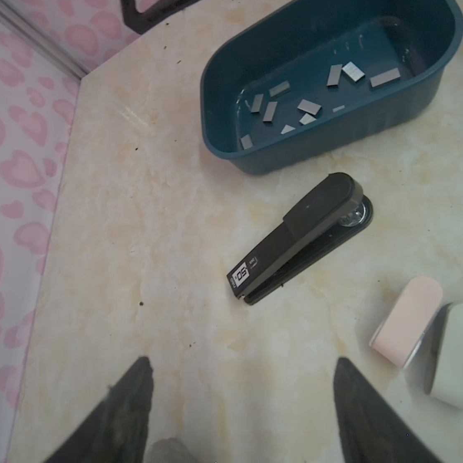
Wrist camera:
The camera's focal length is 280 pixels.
How close are the fingertips to the stapler at pixel [301, 237], distance-wise (inches)? No need to be exact. Answer in JSON. Answer: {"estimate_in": 6}
